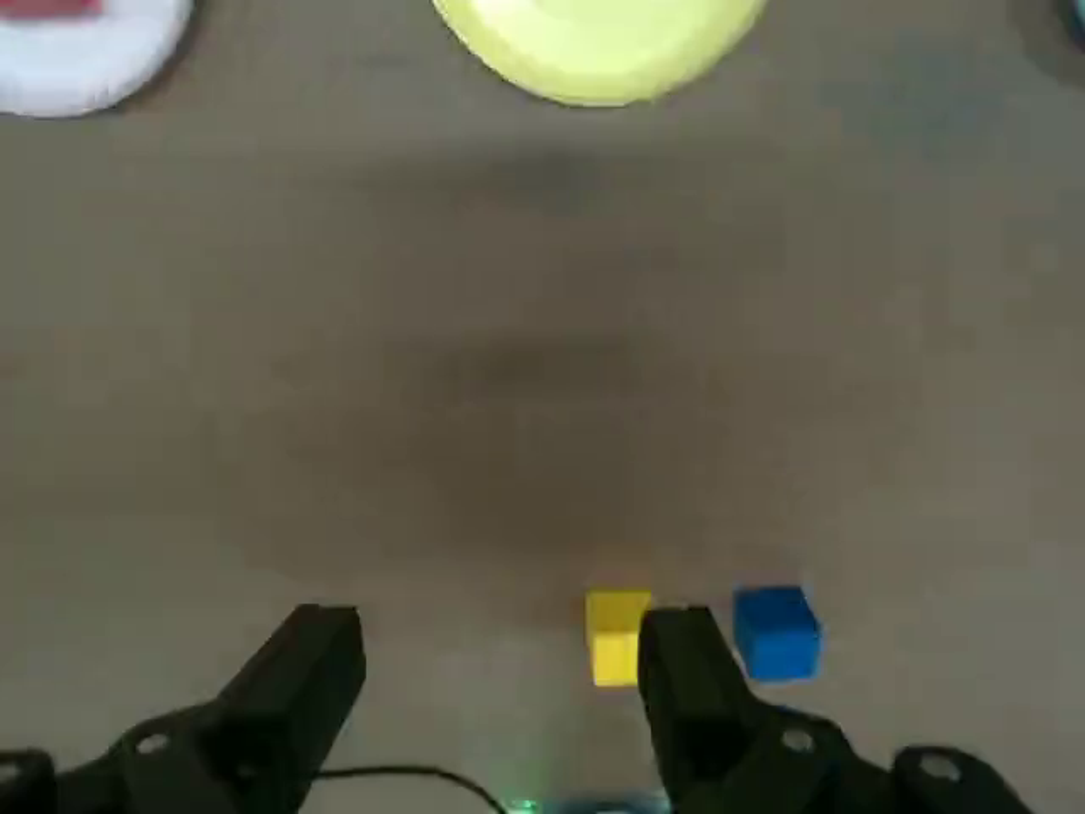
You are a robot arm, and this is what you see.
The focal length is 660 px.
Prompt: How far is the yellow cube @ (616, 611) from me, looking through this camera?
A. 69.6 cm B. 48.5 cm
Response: B.

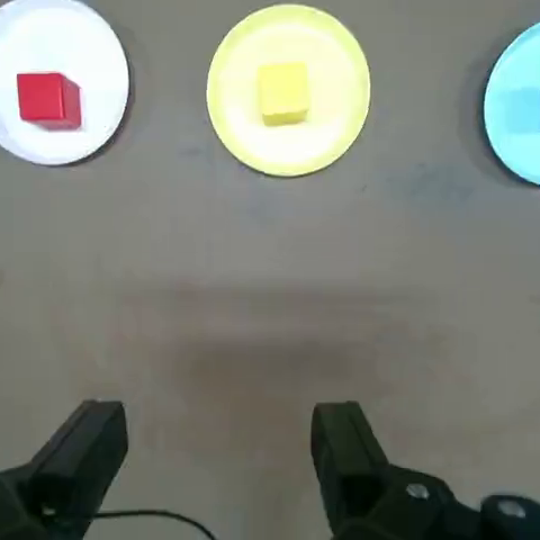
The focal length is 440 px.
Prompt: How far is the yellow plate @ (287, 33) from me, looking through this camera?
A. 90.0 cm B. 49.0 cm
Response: B.

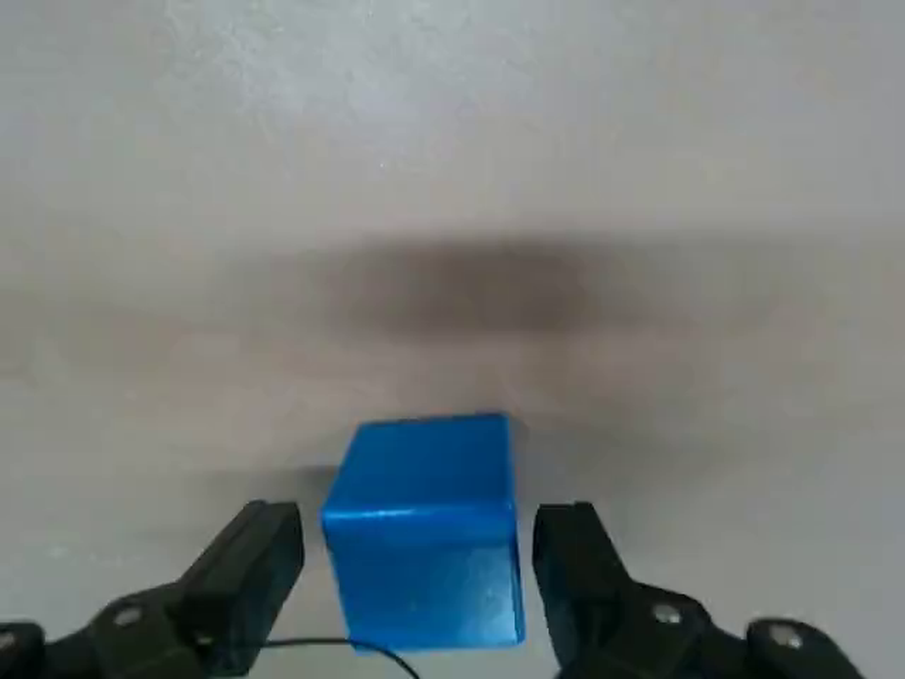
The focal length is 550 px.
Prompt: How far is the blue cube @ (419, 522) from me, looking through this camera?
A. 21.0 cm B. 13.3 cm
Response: B.

